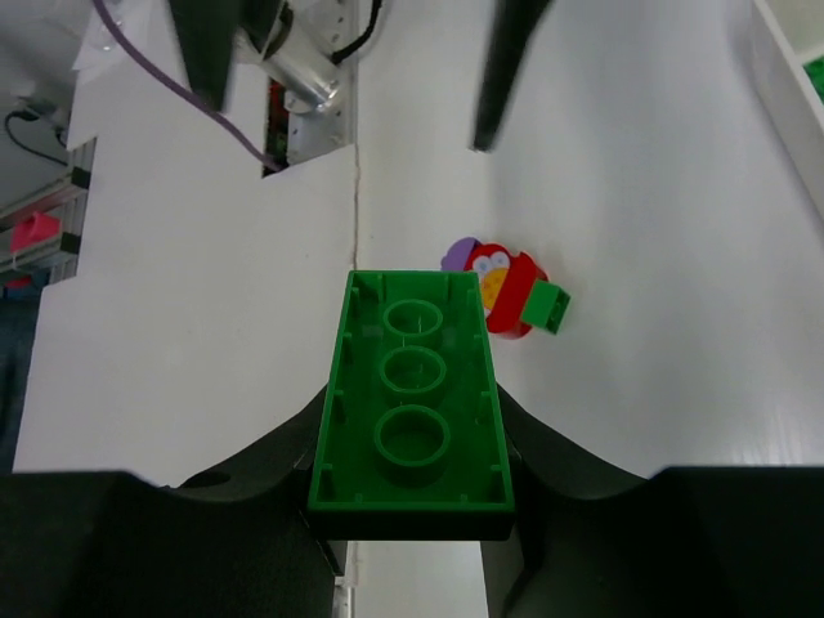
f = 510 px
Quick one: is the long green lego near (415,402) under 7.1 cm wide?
yes
